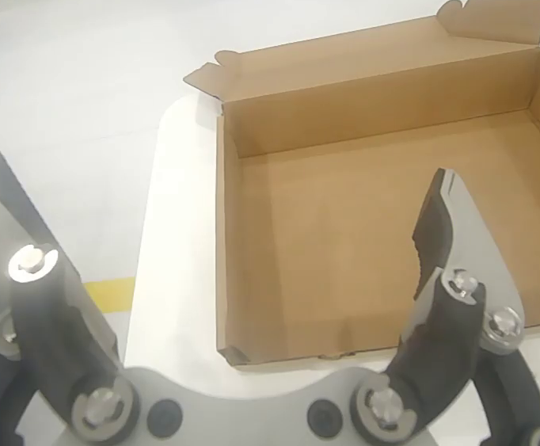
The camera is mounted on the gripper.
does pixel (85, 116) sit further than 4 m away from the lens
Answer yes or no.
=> No.
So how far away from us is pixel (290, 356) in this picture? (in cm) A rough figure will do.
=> Around 30 cm.
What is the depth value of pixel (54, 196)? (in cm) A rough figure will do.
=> Close to 149 cm.
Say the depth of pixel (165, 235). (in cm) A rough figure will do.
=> Close to 38 cm.
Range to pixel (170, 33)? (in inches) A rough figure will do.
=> Its depth is about 77 in.
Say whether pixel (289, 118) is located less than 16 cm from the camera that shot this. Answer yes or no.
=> No.
